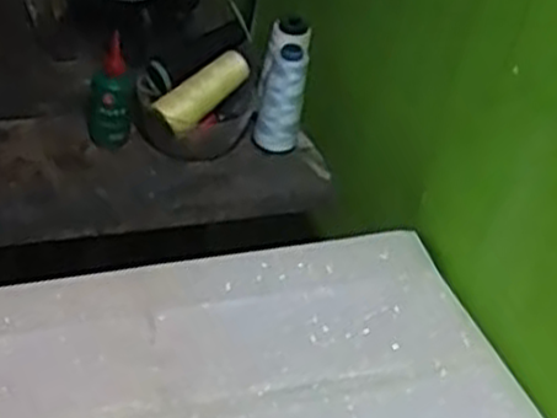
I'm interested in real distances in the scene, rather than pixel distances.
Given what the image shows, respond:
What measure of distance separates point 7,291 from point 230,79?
0.35 metres

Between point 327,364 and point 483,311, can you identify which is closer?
point 327,364

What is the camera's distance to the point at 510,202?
811 millimetres

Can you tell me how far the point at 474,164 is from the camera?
868mm

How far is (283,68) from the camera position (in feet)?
3.13

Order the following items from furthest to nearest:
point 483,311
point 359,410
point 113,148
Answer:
point 113,148 > point 483,311 > point 359,410

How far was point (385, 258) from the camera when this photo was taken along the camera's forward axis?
2.915 feet

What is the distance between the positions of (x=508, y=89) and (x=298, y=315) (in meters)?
0.26

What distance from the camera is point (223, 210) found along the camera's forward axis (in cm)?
94.9

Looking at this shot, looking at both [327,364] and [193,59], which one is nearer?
[327,364]

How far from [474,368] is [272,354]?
178mm

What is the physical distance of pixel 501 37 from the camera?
810 mm

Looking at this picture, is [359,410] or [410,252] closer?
[359,410]

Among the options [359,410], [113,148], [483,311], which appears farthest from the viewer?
[113,148]

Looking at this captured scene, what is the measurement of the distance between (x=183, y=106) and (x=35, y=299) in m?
0.28

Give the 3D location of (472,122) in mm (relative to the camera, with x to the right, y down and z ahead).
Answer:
(174, -78, 874)

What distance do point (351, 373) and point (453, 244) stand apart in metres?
0.19

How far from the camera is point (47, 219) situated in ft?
2.90

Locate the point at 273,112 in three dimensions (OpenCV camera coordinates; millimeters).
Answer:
(-6, -100, 987)

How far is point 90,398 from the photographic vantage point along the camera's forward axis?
2.317ft

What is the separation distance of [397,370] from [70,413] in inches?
10.84

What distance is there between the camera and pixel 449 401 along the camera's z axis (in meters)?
0.78

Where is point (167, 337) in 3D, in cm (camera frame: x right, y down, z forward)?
(-9.2, 10.7, 77.1)
